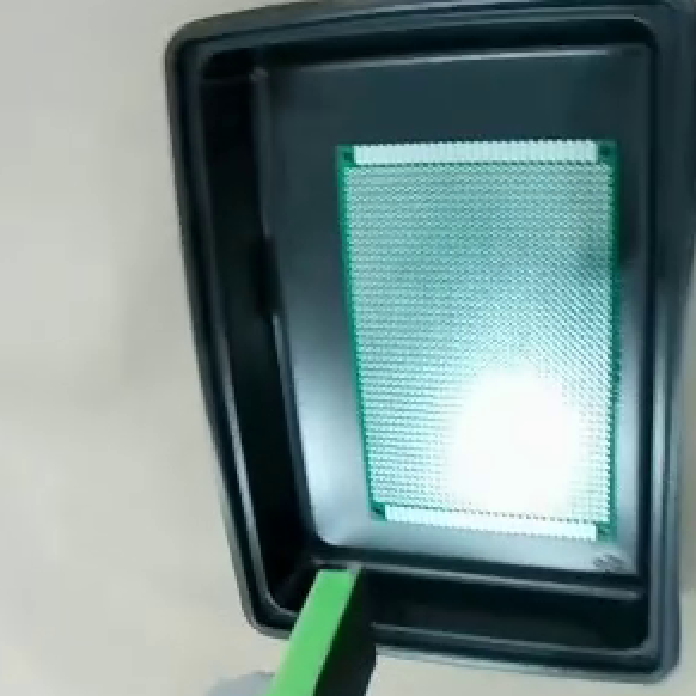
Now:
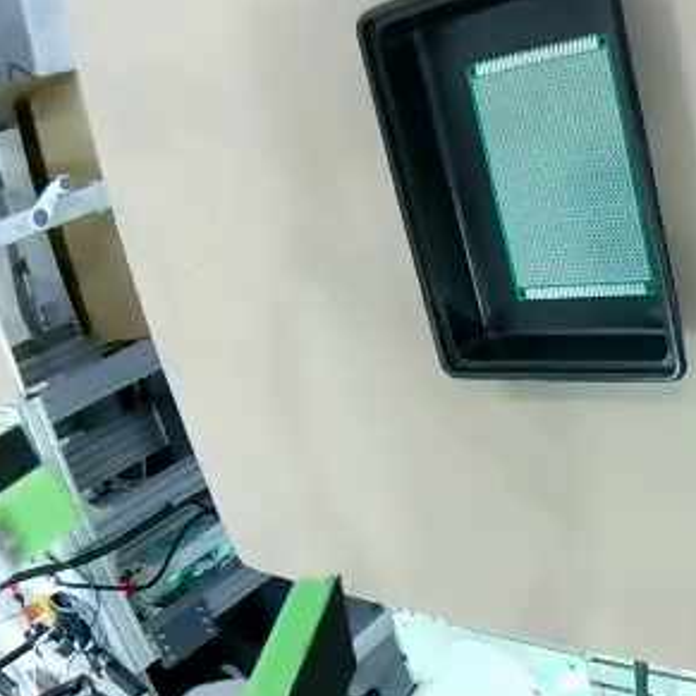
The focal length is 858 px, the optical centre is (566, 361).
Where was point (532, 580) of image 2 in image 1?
out of view
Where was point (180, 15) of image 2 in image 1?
out of view
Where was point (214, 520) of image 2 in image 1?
out of view
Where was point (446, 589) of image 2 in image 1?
out of view
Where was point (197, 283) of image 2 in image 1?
out of view
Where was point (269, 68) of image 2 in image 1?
out of view
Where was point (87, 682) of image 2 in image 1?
out of view
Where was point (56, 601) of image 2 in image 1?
out of view
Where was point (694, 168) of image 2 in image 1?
out of view
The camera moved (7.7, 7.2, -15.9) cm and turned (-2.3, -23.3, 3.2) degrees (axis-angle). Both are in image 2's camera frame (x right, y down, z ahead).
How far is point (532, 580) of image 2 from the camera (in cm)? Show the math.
Same point in image 1: out of view, so can't triangulate
Depth by eye ≈ 51.6 cm
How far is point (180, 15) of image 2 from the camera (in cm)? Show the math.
Same point in image 1: out of view, so can't triangulate
Depth by eye ≈ 49.3 cm
